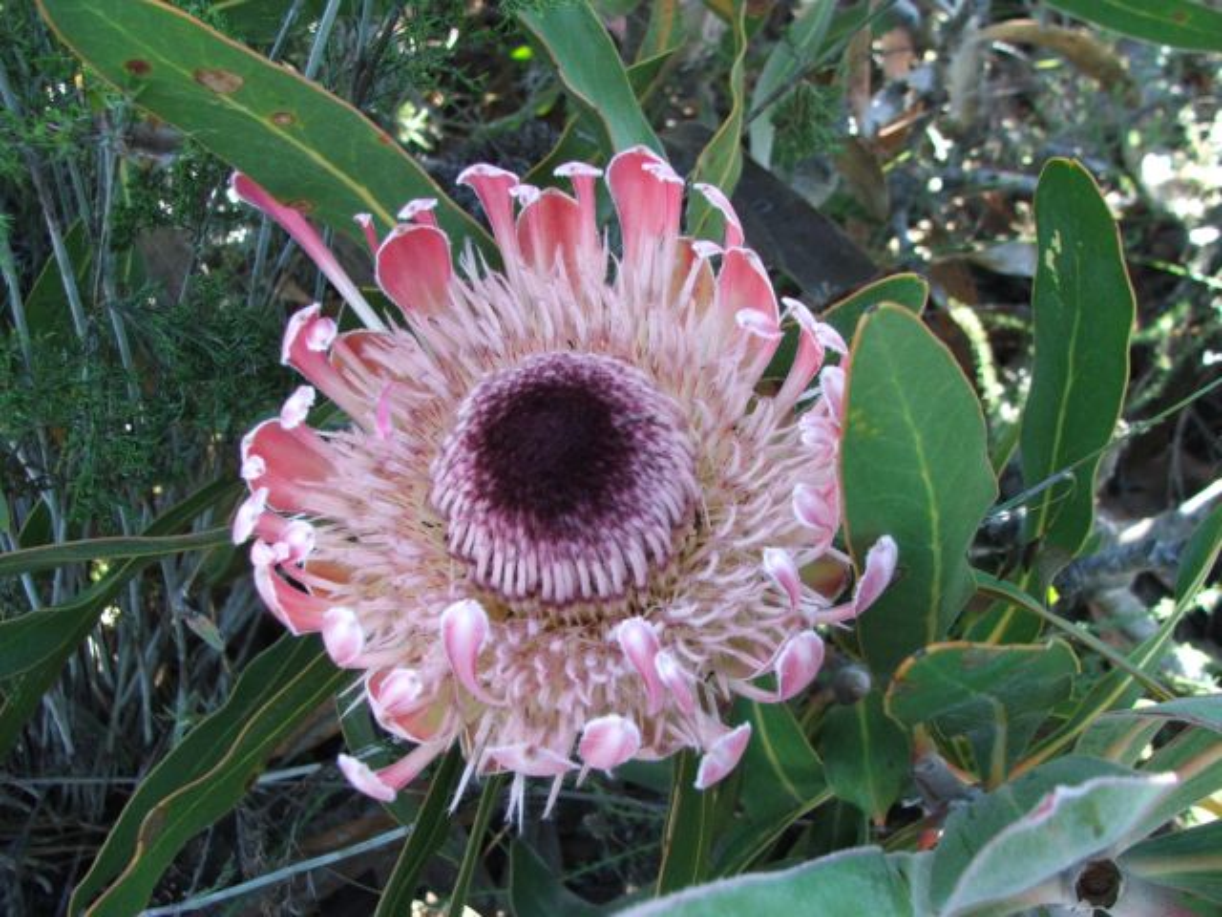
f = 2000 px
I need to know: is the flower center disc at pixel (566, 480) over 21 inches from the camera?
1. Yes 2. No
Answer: 2
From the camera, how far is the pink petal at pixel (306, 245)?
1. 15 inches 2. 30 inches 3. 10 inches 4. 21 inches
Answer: 1
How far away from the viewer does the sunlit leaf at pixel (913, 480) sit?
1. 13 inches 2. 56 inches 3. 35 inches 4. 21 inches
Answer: 1
